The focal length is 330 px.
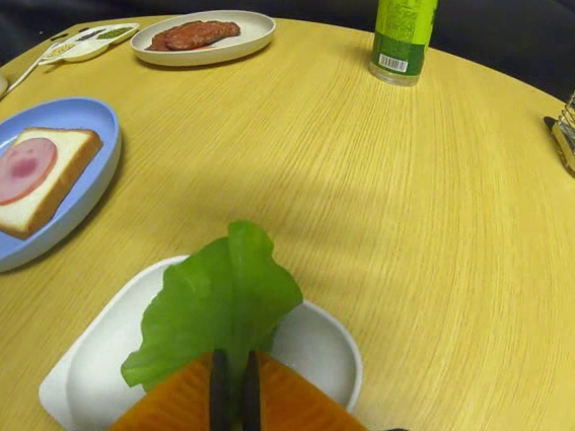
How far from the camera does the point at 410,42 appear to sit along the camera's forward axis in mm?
288

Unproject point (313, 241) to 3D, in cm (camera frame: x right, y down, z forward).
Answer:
(1.6, 1.8, 20.2)

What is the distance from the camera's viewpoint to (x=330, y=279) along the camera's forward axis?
18.6 centimetres

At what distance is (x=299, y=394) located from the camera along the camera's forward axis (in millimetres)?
102

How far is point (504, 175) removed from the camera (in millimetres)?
256

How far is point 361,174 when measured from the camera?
24.1cm

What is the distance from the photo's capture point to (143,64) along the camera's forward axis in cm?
36.9

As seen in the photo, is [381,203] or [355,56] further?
[355,56]

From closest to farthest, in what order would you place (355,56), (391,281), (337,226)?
(391,281) < (337,226) < (355,56)

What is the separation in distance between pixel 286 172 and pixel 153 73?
253 mm

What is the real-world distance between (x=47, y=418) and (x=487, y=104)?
1.754 ft

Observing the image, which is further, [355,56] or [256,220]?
[355,56]

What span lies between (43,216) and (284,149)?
0.626 feet

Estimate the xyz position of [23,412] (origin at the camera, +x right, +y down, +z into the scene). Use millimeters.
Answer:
(-150, 134, 114)

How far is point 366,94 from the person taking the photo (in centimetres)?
32.2

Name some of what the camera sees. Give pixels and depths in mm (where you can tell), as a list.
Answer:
- small patterned dish [85,42]: 420 mm
- green lettuce leaf [218,305]
- white tray [98,376]: 135 mm
- green bottle [404,13]: 261 mm
- round wooden table [392,255]: 198 mm
- brown meat patty [196,36]: 370 mm

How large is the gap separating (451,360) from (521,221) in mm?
147

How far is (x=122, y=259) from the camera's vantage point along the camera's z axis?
0.187m
